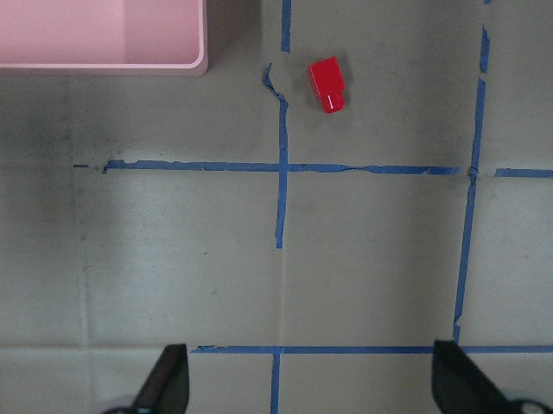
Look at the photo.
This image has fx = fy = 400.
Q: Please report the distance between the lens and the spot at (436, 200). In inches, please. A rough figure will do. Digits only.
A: 20
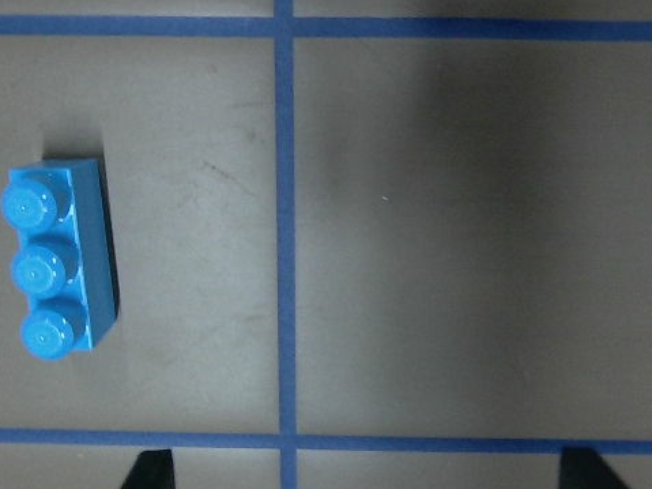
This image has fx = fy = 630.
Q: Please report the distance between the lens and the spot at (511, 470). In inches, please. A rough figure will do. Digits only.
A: 16
